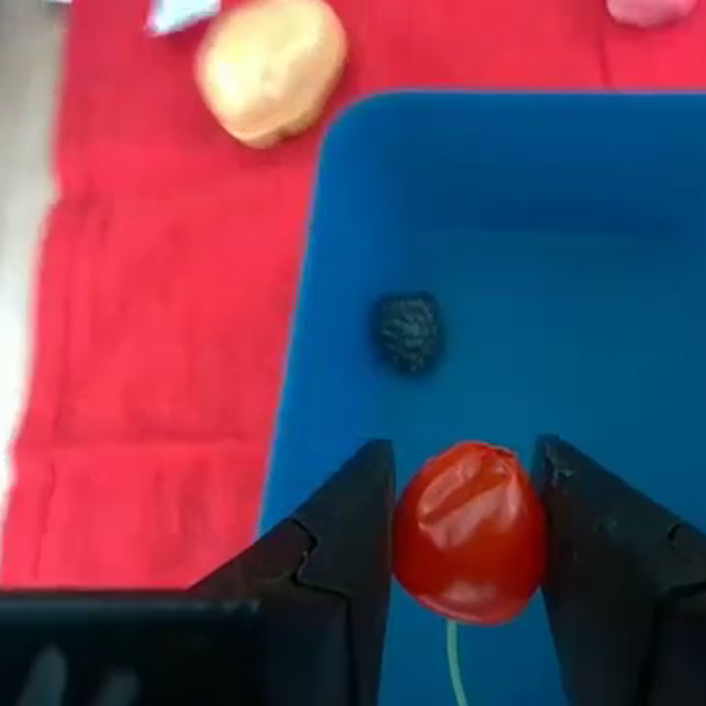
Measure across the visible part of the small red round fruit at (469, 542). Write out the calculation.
True size ≈ 2.6 cm
Edges: (461, 622), (479, 445)
Size in the image = √((479 − 461)² + (622 − 445)²) = 178 px
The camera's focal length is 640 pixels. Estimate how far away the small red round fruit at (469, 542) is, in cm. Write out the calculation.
Distance from the camera = focal length × true size ÷ size in the image = 640 × 2.6 ÷ 178 = 9.3 cm
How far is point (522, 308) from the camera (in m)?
0.216
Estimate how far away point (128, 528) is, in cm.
21.4
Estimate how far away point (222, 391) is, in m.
0.223
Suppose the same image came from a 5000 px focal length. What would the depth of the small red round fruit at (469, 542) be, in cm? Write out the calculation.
Distance from the camera = focal length × true size ÷ size in the image = 5000 × 2.6 ÷ 178 = 73.0 cm
